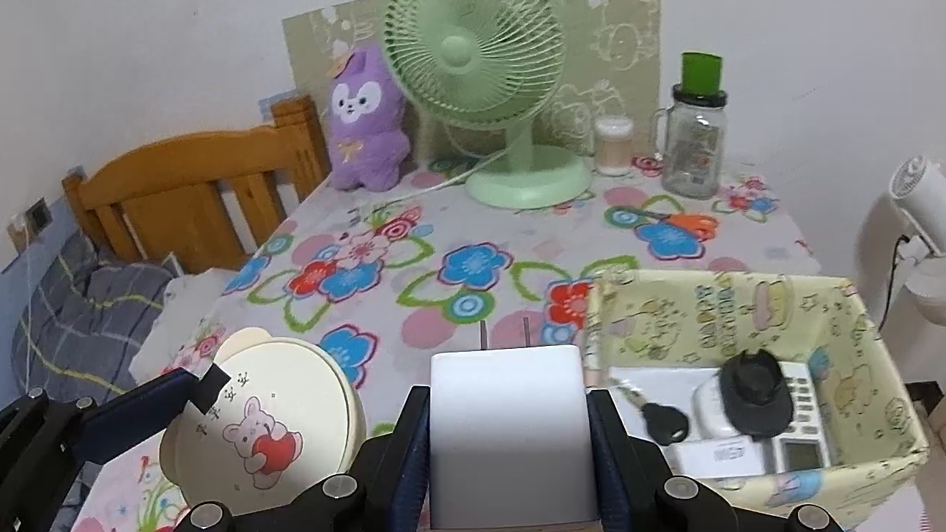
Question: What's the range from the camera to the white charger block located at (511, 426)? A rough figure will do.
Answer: 10 cm

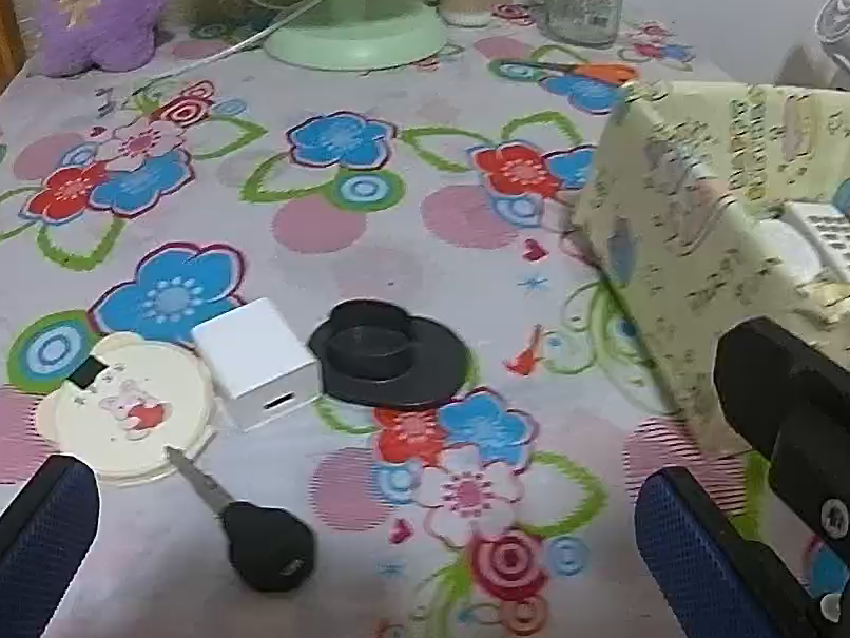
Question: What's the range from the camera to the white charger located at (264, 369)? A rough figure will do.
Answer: 26 cm

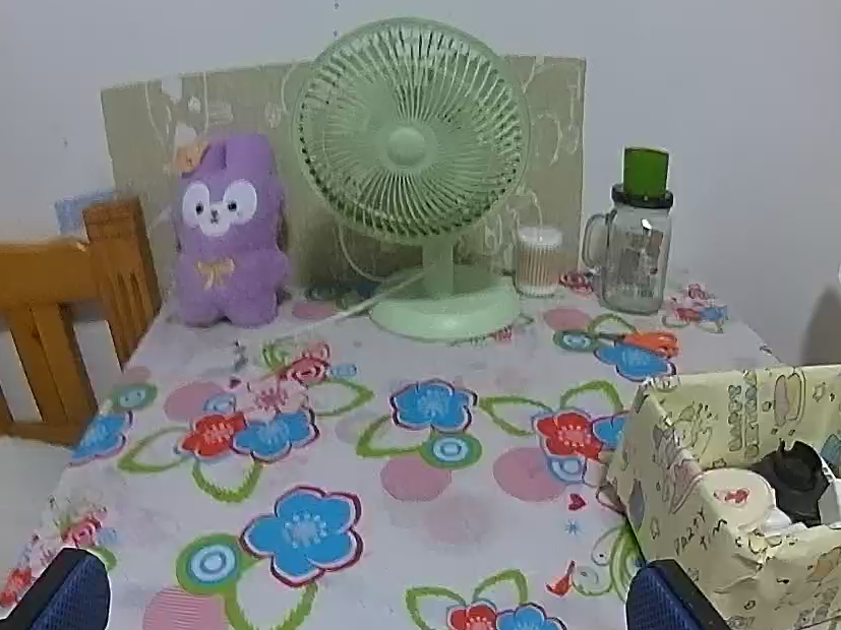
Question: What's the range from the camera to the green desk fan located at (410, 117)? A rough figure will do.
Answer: 50 cm

